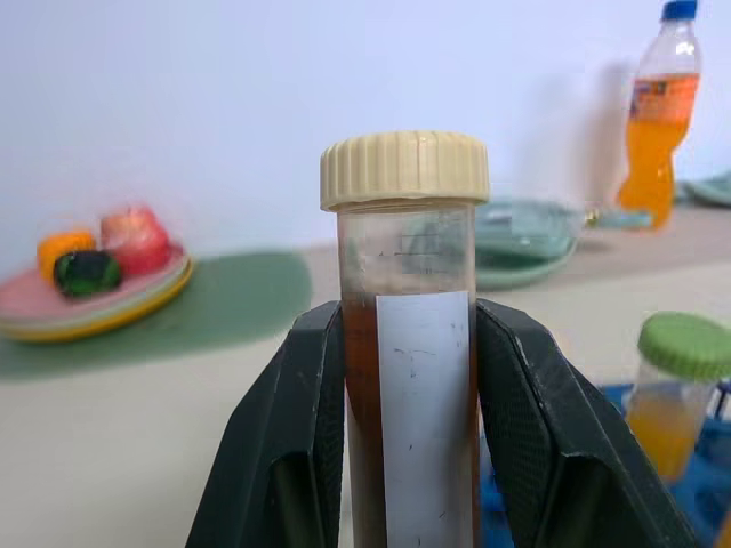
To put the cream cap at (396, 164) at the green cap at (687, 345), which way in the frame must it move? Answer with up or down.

Down.

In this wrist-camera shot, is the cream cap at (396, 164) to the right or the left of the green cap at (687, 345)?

Left.

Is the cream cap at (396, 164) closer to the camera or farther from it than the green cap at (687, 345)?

Closer.

